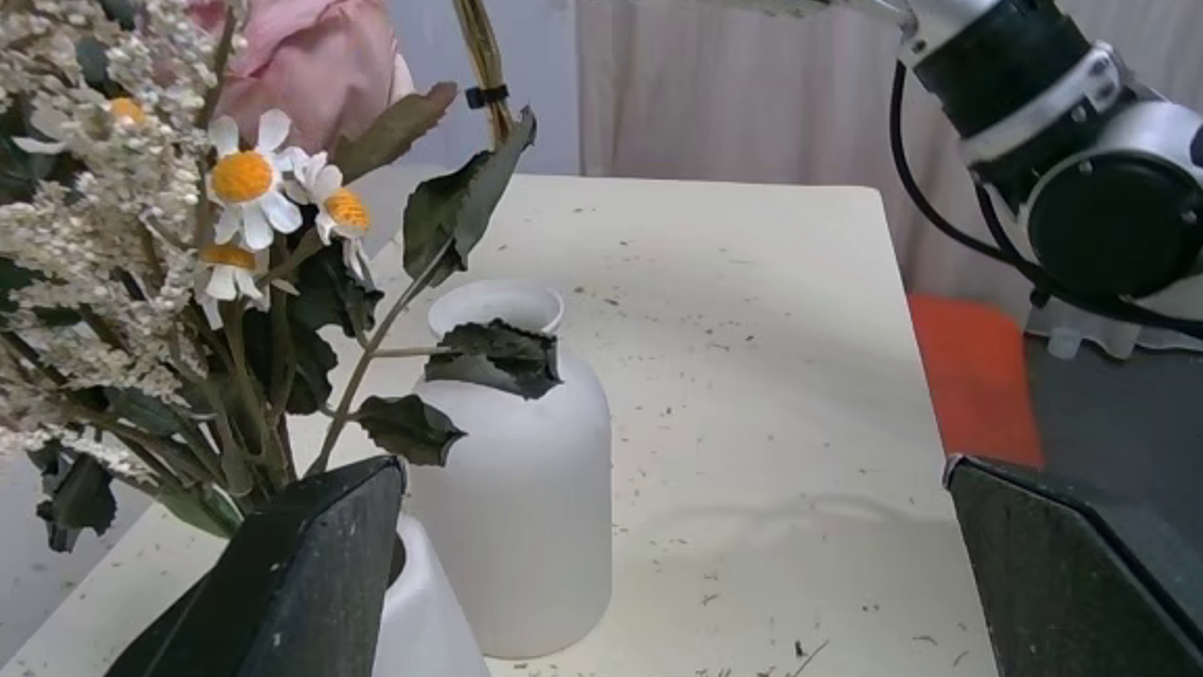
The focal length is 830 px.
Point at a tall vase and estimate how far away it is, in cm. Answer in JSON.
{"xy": [519, 506], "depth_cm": 28.0}
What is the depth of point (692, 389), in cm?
48.2
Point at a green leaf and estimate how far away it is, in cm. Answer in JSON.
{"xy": [393, 431], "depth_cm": 15.9}
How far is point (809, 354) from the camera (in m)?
0.510
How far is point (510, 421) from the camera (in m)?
0.267
